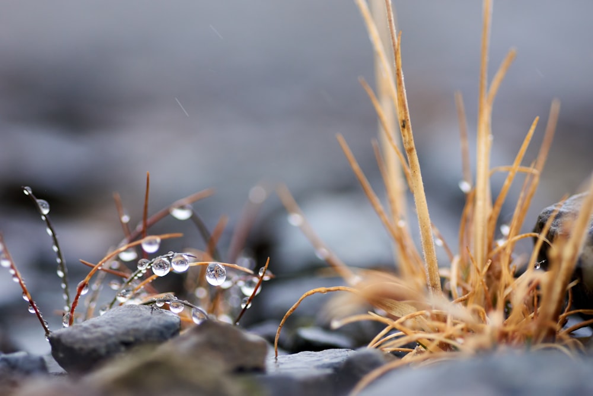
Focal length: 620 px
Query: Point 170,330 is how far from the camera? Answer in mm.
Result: 118 millimetres from the camera.
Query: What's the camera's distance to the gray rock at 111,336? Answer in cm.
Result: 11.3 centimetres, roughly.
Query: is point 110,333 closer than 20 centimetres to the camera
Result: Yes
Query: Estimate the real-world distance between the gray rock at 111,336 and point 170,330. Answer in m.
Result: It's about 0.011 metres.
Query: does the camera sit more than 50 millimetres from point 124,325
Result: Yes
